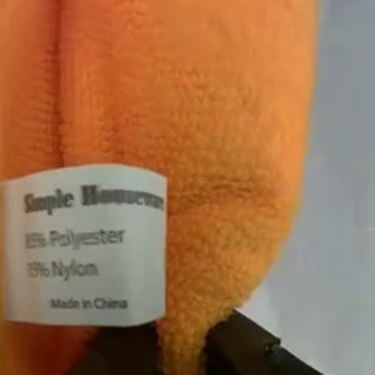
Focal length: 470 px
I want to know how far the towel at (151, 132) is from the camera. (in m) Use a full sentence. Seen from the camera, the towel at (151, 132) lies at a depth of 0.087 m.
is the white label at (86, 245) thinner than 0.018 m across no
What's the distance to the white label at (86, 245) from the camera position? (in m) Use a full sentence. Measured from the camera, the white label at (86, 245) is 0.080 m away.
